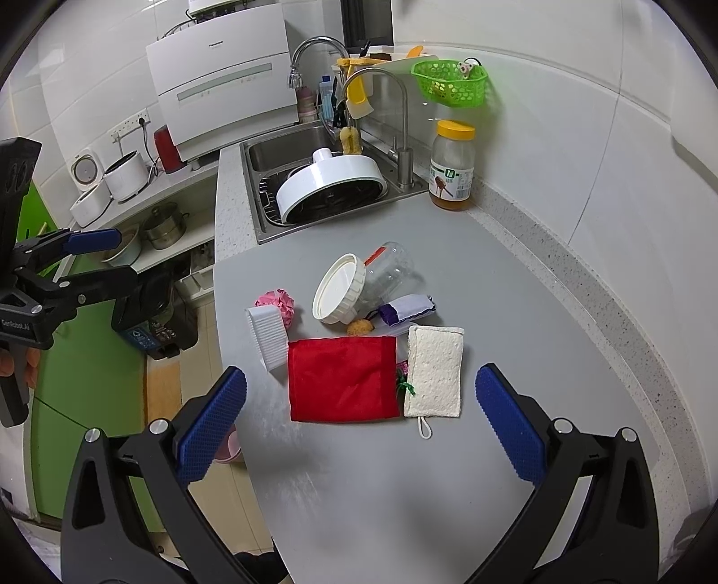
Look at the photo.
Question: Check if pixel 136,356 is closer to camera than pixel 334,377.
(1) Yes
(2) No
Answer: (2)

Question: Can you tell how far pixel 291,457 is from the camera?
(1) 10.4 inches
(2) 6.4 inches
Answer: (1)

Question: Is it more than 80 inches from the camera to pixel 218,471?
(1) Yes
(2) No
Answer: (2)

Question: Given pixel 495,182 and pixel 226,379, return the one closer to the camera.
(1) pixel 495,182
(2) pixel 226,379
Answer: (2)

